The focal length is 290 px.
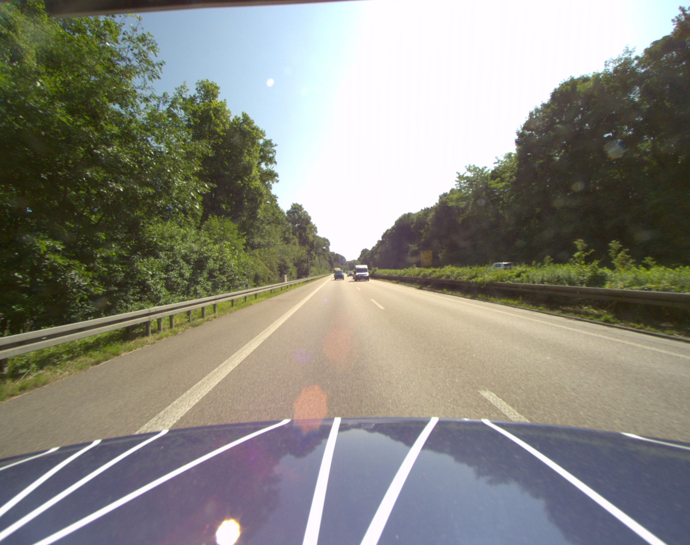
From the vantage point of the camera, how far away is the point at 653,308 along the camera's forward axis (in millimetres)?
6426

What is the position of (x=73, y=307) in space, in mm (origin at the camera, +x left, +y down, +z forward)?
(7394, 942, 7601)

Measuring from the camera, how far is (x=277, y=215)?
195 feet

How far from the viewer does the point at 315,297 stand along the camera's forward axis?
18379 mm

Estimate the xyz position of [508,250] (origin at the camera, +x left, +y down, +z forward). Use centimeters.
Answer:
(-2325, -317, 4176)

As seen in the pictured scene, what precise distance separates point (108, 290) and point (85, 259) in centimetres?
110

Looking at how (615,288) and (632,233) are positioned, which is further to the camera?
(632,233)

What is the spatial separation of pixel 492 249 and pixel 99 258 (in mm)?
47795

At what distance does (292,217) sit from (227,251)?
62.4m

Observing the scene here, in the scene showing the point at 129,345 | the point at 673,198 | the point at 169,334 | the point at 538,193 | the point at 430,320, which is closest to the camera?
the point at 129,345

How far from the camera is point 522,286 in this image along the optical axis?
11.7 metres

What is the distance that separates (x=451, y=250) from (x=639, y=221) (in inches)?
1834

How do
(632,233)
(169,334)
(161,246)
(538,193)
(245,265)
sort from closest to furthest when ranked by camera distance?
(169,334), (161,246), (245,265), (632,233), (538,193)

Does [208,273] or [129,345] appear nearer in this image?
[129,345]

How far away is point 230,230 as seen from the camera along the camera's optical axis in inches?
764

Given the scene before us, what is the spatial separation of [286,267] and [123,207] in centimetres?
2546

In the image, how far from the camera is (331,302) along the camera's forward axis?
50.4 ft

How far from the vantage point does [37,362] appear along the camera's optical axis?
17.3 ft

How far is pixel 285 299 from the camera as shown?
1770cm

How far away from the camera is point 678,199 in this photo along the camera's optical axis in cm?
2183

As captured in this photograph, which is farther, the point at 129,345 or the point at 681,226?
the point at 681,226

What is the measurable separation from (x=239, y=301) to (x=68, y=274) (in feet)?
29.9

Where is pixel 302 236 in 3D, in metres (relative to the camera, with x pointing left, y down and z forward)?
(11.37, -9.25, 75.13)
